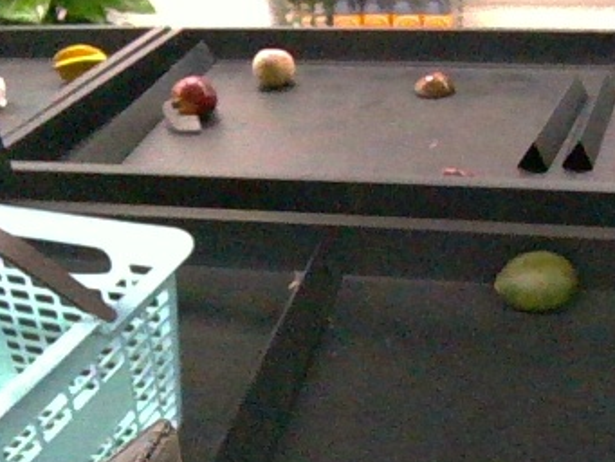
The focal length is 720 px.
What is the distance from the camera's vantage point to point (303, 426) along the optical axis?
677 mm

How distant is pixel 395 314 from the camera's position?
0.815m

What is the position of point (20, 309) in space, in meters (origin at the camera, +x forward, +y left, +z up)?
(0.635, 0.237, -0.067)

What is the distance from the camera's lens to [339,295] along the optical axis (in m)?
0.861

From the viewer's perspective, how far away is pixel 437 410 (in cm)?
67.3

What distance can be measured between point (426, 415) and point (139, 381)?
0.269 m

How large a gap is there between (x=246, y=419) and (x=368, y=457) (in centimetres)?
11.5

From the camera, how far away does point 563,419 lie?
63.8 centimetres

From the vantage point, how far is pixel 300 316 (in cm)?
75.6

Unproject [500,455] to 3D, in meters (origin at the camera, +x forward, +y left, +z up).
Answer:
(0.610, -0.171, -0.200)

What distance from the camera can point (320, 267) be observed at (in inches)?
32.63

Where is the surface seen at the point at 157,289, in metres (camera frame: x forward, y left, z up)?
(0.527, 0.104, -0.042)

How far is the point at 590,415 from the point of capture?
63.7 centimetres

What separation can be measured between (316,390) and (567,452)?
252mm

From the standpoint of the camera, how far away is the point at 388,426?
66.2cm
